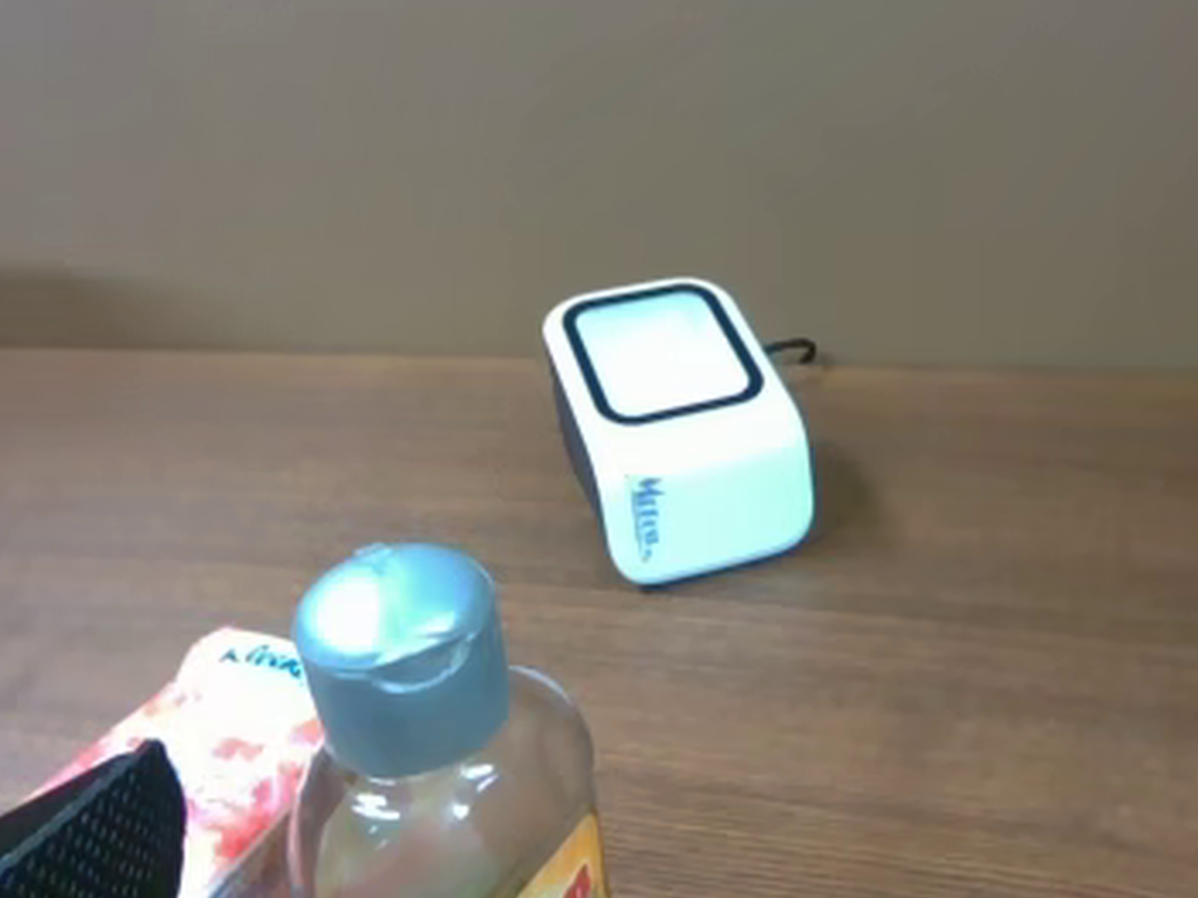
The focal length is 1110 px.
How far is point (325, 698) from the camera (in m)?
0.167
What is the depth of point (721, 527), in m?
0.453
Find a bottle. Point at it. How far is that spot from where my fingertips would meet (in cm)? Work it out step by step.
Where the fingertips would meet: pixel (713, 811), depth ≈ 9.5 cm
Bottle: pixel (441, 834), depth ≈ 17.4 cm
Forward = object depth − fingertip depth = 17.4 − 9.5 = 7.9 cm
Right of the fingertips ≈ -4.3 cm
Down from the fingertips ≈ 3.3 cm
Distance = √(forward² + right² + down²) = √(7.9² + (-4.3)² + 3.3²) = 9.6 cm
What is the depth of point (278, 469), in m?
0.574
